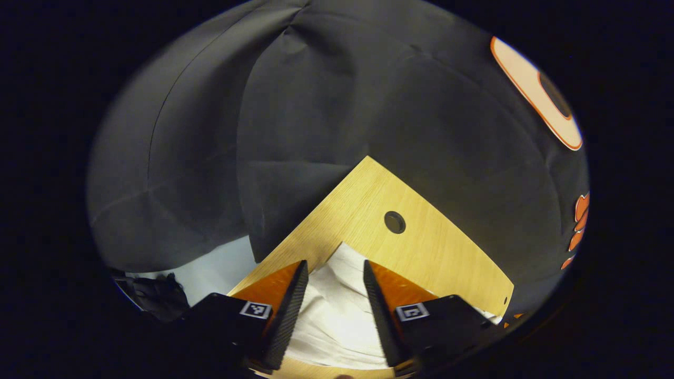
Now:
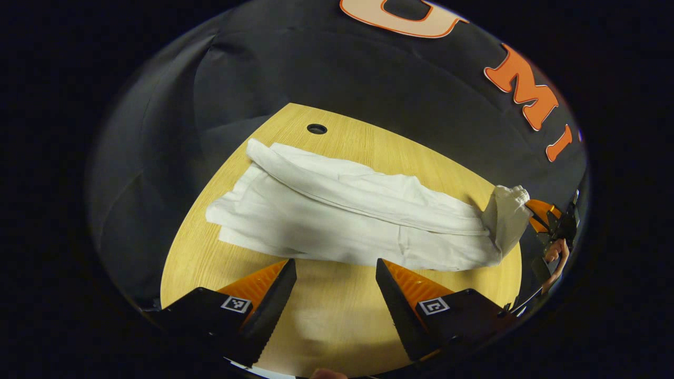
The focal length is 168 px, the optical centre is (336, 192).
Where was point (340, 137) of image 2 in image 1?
[416, 240]
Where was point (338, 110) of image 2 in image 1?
[424, 193]
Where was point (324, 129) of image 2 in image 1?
[402, 225]
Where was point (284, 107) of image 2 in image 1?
[360, 163]
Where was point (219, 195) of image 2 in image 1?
hidden
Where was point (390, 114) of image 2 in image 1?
[474, 217]
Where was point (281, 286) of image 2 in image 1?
on the gripper
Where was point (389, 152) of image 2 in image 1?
[453, 264]
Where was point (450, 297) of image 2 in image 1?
on the gripper
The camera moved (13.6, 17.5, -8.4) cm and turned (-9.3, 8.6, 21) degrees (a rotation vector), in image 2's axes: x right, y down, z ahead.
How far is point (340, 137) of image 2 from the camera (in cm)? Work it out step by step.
Match in image 1: (416, 240)
Lens distortion: too large to triangulate
Depth by eye ≈ 44.8 cm
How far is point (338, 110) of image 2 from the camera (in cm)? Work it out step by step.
Match in image 1: (424, 193)
Lens distortion: too large to triangulate
Depth by eye ≈ 49.8 cm
